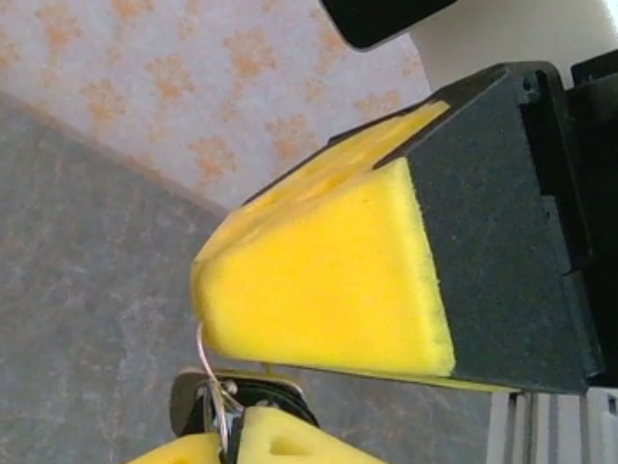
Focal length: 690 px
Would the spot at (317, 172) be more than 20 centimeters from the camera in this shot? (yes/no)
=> No.
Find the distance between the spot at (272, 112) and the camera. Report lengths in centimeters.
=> It's roughly 68.7 centimeters from the lens.
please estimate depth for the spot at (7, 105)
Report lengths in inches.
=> It's about 28.2 inches away.
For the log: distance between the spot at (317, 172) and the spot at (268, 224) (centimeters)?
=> 2.8 centimeters
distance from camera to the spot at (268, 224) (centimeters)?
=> About 11.5 centimeters.
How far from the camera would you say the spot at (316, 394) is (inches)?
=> It's about 22.3 inches away.
